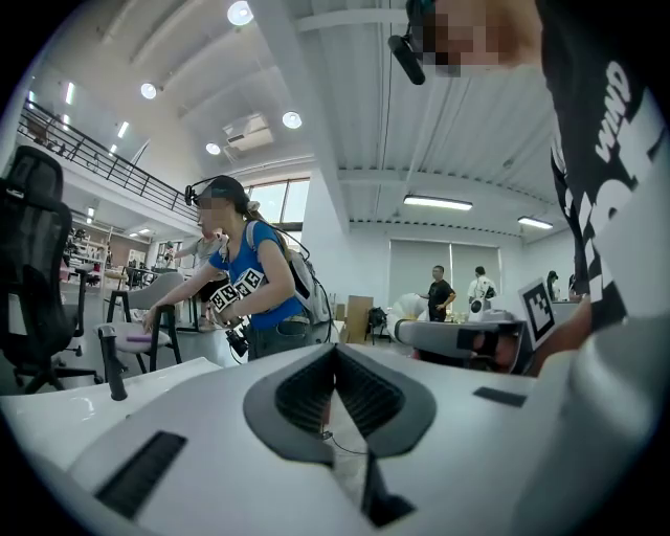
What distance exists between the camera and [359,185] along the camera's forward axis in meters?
2.514

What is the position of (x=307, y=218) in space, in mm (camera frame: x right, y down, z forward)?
(-748, -1389, 4266)

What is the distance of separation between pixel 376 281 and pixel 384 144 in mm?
2890

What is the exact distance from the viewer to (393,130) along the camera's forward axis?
4.528 ft

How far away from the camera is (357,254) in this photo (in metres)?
3.937

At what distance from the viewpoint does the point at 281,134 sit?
366.1cm

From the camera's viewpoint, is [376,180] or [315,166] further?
[315,166]

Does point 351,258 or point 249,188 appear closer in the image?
point 351,258

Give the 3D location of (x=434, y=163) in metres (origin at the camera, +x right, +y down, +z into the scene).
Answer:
(1.393, -1.439, 1.728)

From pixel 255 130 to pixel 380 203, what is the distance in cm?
420.9

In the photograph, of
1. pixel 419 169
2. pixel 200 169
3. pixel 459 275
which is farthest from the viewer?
pixel 200 169

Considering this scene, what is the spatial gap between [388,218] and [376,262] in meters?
1.119

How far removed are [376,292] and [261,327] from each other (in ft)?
11.269

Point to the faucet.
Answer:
[110, 360]

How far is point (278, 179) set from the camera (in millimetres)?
4955

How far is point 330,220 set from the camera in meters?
4.152

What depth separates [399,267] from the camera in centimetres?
382.4

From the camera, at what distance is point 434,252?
3.729m
